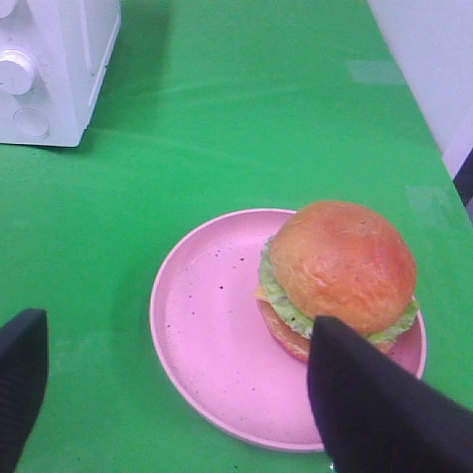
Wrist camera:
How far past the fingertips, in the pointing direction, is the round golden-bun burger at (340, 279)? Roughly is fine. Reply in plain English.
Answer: In the gripper's forward direction, the gap from the tips to the round golden-bun burger at (340, 279) measures 0.18 m.
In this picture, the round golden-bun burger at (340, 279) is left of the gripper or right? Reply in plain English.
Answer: With respect to the fingers, the round golden-bun burger at (340, 279) is located on the right.
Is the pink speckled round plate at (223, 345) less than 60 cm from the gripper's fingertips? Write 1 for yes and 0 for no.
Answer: 1
